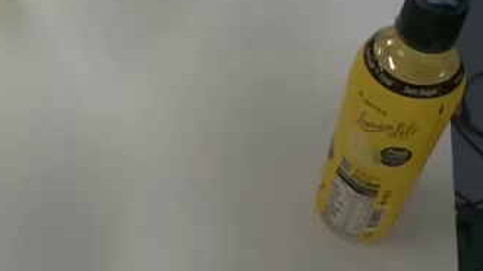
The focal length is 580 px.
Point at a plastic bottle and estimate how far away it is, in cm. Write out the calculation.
Pixel: (387, 117)
Endpoints: (347, 83), (444, 132)
Size in the image = sqrt((444 - 347)^2 + (132 - 83)^2) = 109 px
Real size ≈ 6.1 cm
Depth = focal length * real size / size in the image = 580 * 6.1 / 109 = 32.5 cm
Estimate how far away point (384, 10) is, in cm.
56.7
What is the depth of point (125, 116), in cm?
47.5
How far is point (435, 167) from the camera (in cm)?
47.8
